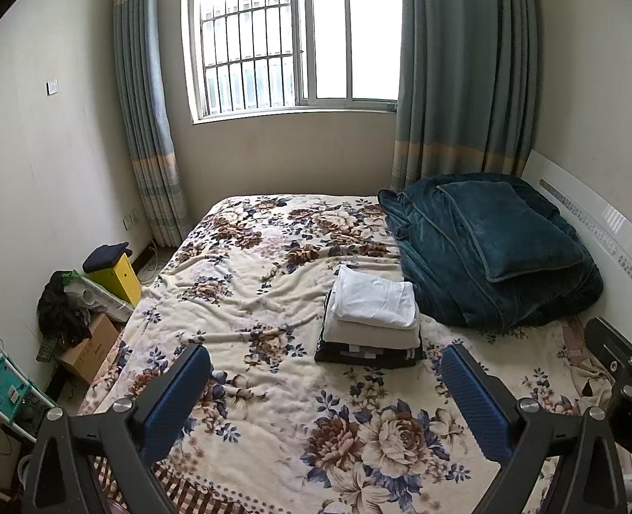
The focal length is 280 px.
### What distance is point column 221, row 333 from the camera at (centimetres)? A rough figure will do.
Approx. 74cm

### If you measured from the camera, would point column 332, row 146 or point column 320, row 432 be closer?
Point column 320, row 432

### Farther one, point column 282, row 290 or point column 458, row 121?
Point column 458, row 121

### Give the 3D distance separating point column 221, row 333 and point column 321, row 196. Measure in centimetres. A rough figure will do.
Approx. 89cm

### Guess how far point column 211, row 470 is from the lens. Measure in centimetres. A rough figure will do.
Approx. 43cm

